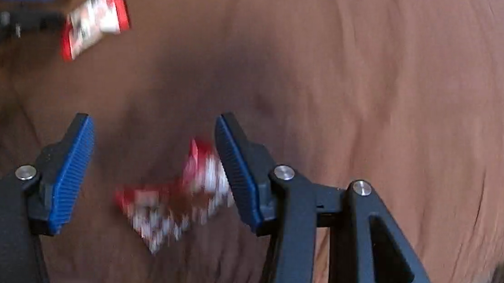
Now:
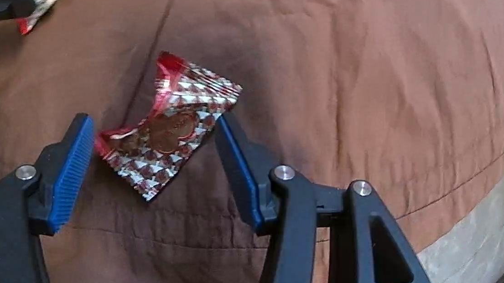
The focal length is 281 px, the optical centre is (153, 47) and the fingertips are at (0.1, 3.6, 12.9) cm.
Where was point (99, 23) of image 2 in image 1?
[142, 72]
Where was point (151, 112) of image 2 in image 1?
[174, 181]
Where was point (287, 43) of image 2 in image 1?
[310, 143]
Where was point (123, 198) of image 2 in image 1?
[132, 244]
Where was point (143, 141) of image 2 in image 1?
[160, 201]
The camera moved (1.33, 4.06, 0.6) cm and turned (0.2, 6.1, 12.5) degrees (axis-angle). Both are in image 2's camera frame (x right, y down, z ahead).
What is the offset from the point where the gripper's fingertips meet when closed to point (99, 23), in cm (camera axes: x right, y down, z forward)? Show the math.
Match in image 1: (142, 72)
Lens distortion: small
With the camera's turn undone = (142, 72) rotated by (-0.2, -6.1, -12.5) degrees = (118, 78)
Disparity in y = 78 - 23 = 55 px
Pixels from centre = 78 - 47 = 31 px
Depth = (focal length * move down - pixels from centre * move ahead) / disparity = (281 * 4.06 - 31 * 0.6) / 55 = (1140.86 - 18.6) / 55 = 1122.26 / 55 = 20.4 cm
Right of the camera = (x - centre x) * depth / focal length = (99 - 153) * 20.4 / 281 = -3.9 cm
Down from the camera = (y - centre y) * depth / focal length = (23 - 47) * 20.4 / 281 = -1.7 cm
Offset = (right, down, depth) - fingertips = (-3.9, -1.7, 20.4) - (0.1, 3.6, 12.9) = (-4.0, -5.3, 7.5) cm
Is that point where the fingertips would close? no
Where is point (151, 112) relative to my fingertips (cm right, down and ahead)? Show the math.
Match in image 1: (174, 181)
Lens distortion: too large to triangulate
Depth by eye ~ 13.2 cm
Right of the camera = (x - centre x) * depth / focal length = (151 - 153) * 13.2 / 281 = -0.1 cm
Down from the camera = (y - centre y) * depth / focal length = (112 - 47) * 13.2 / 281 = 3.1 cm
Offset = (right, down, depth) - fingertips = (-0.1, 3.1, 13.2) - (0.1, 3.6, 12.9) = (-0.2, -0.5, 0.3) cm
Is that point where the fingertips would close? yes
